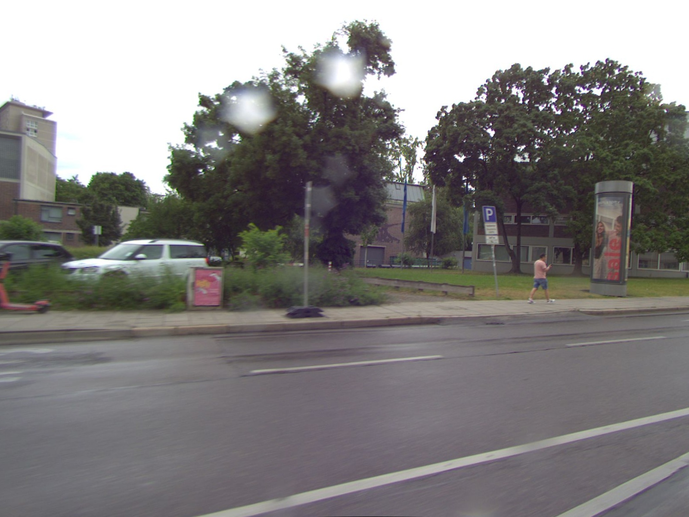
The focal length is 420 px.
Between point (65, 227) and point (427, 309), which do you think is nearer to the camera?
point (427, 309)

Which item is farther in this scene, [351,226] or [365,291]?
[351,226]

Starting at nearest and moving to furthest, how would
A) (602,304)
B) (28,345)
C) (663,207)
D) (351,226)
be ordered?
(28,345) → (602,304) → (351,226) → (663,207)

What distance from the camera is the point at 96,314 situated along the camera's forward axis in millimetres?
9360

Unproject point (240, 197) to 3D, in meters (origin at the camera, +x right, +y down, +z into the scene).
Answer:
(-5.80, -3.33, 24.40)

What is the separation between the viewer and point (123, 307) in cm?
1025

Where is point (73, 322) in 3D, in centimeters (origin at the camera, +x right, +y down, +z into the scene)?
(-507, 115, 831)

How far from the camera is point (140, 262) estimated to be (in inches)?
493

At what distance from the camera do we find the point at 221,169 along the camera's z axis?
23.0 metres

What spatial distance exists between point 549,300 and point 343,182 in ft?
36.7

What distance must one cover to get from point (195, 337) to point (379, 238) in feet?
188

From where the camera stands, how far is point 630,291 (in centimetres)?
1788

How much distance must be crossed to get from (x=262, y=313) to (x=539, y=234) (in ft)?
120

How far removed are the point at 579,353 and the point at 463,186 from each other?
98.5 ft

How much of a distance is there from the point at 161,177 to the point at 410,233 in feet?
90.2

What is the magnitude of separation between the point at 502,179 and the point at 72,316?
92.9ft

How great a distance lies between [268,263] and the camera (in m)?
14.2

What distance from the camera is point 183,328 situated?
28.3 feet

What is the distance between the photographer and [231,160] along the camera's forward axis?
20.7m

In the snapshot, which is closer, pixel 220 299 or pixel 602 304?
pixel 220 299

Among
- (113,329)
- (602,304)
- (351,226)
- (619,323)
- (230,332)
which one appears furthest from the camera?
(351,226)

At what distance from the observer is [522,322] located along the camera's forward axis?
1052 cm

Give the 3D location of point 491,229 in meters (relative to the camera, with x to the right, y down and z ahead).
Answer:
(5.52, -1.05, 15.59)
